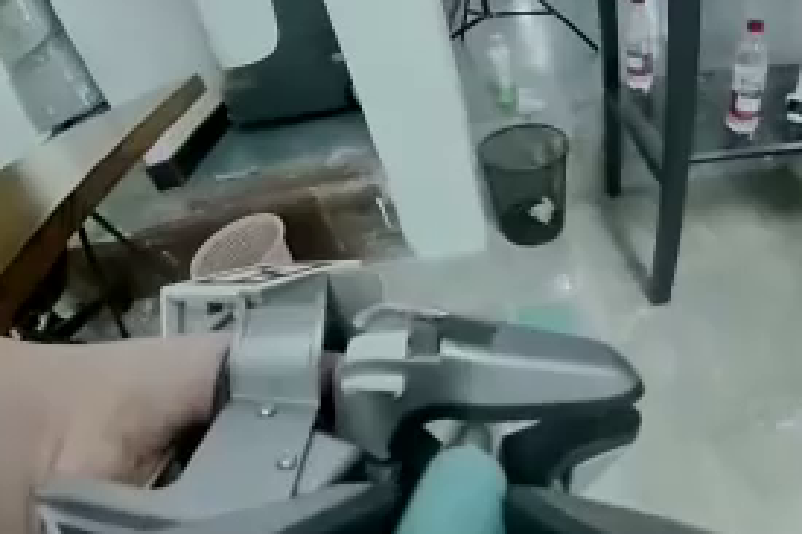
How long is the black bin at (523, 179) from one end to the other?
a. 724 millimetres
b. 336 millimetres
b
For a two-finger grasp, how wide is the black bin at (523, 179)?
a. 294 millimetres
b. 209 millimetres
b
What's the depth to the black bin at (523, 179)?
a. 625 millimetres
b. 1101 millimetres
b
